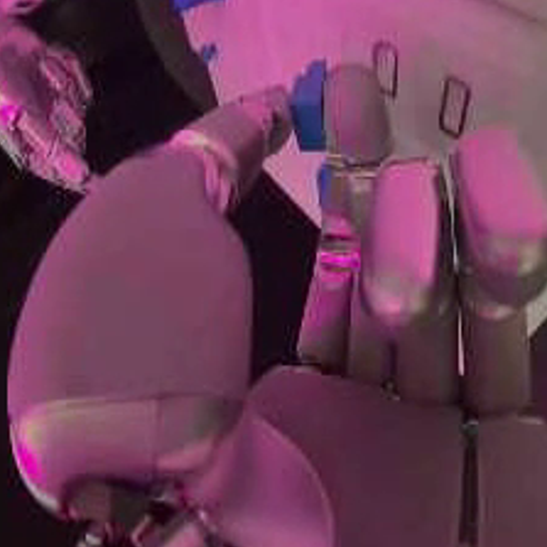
Point (280, 55) and point (386, 30): which is further from the camera?
Answer: point (280, 55)
Identify the one closer to the camera: point (540, 332) or point (23, 246).
Answer: point (540, 332)
How far is point (543, 325) from where the picture was taken?
Answer: 15.3 cm
